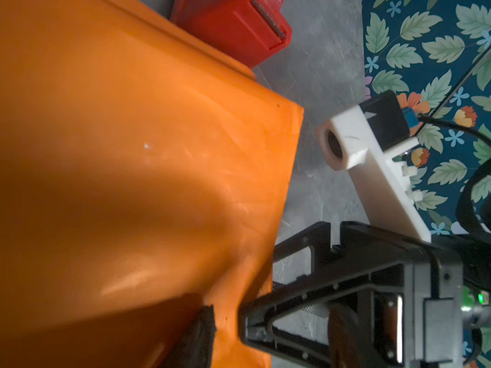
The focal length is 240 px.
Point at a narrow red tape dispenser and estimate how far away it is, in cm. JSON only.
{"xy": [230, 11], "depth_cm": 13.8}
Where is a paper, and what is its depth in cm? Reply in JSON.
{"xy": [91, 150], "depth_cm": 6.9}
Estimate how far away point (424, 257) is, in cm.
11.0
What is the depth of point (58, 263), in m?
0.07
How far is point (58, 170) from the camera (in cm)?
6.4
